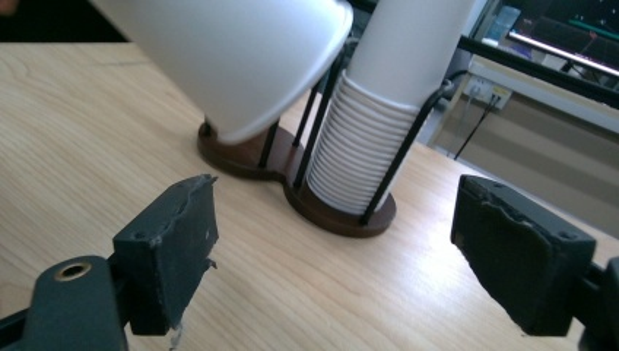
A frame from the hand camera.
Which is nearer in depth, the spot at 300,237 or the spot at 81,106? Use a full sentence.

Between the spot at 300,237 and the spot at 81,106, the one more in the foreground is the spot at 300,237.

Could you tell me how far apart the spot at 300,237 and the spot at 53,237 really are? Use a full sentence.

The 3D distance between the spot at 300,237 and the spot at 53,237 comes to 15.3 centimetres.

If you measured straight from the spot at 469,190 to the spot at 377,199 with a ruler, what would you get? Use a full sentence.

The estimated distance from the spot at 377,199 to the spot at 469,190 is 15.8 centimetres.

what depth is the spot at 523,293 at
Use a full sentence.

The z-distance from the camera to the spot at 523,293 is 7.0 centimetres.

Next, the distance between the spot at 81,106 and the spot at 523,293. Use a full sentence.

The spot at 81,106 and the spot at 523,293 sit about 36.3 centimetres from each other.

